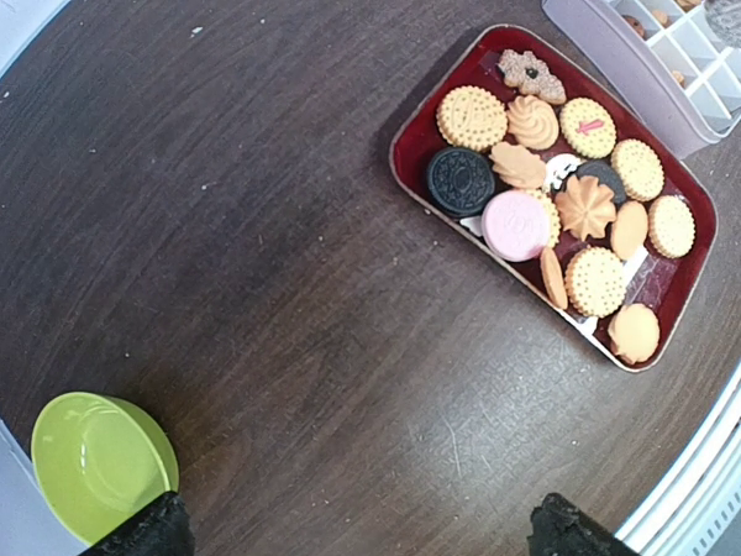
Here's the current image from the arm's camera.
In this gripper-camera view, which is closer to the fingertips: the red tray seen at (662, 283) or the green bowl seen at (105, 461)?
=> green bowl
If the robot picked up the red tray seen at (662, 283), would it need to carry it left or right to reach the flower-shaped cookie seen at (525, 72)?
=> left
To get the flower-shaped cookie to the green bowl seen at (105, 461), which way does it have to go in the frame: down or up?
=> down
